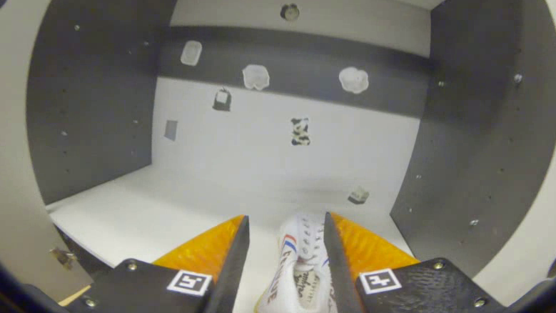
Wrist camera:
I'd like to know the distance between point 372,206 and point 146,129. Use m.
0.460 metres.

Judging from the image, how far is point 263,53 from point 423,260, in m?
0.427 metres.

Farther one, point 423,260 or point 399,206?
Point 399,206.

what is distance of point 402,261 to the camera
Use m.
0.085 metres.

Could you figure out which of point 263,53 and point 146,129 is farther away?
Point 146,129.

